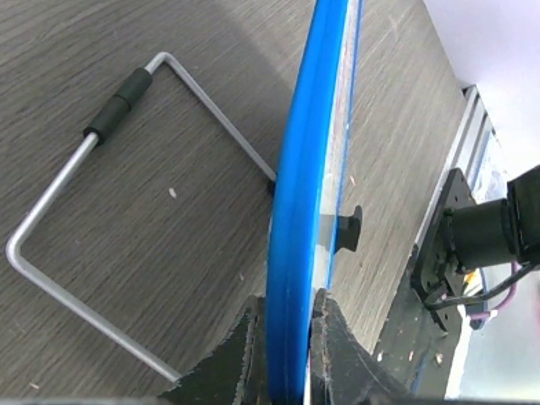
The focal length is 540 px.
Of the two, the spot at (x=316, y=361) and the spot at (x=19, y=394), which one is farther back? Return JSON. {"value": "spot at (x=19, y=394)"}
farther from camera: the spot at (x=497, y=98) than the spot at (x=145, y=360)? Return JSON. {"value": true}
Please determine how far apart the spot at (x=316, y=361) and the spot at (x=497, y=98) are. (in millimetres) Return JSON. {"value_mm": 735}
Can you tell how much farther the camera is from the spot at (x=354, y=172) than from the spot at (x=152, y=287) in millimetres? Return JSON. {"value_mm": 180}
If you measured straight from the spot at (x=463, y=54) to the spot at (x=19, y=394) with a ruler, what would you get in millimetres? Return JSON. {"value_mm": 685}
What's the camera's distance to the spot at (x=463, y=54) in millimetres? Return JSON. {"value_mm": 722}
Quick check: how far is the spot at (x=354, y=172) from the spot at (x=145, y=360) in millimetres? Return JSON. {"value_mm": 249}
